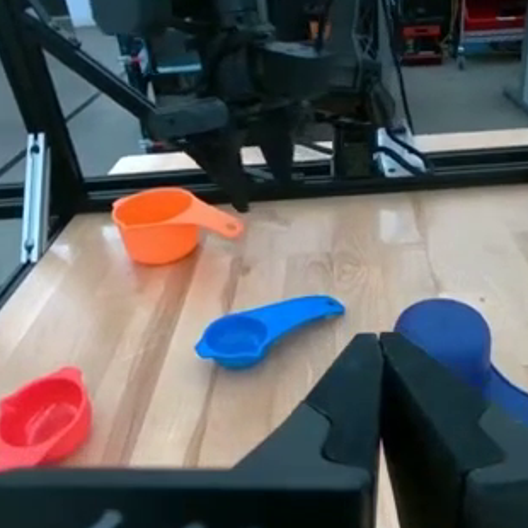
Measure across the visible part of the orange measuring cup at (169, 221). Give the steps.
Real span: about 9.3 cm
Edges: (123, 237), (213, 207)
Apparent span = sqrt((213 - 123)^2 + (237 - 207)^2) = 95 px
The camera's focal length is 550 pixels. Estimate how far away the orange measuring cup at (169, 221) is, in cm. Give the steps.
Distance from the camera = focal length * real span / apparent span = 550 * 9.3 / 95 = 53.8 cm
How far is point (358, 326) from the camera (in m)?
0.456
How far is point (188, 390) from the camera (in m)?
0.409
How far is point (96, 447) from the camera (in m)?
0.371
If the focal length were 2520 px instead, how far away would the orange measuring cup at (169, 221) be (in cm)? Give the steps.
Distance from the camera = focal length * real span / apparent span = 2520 * 9.3 / 95 = 246.7 cm
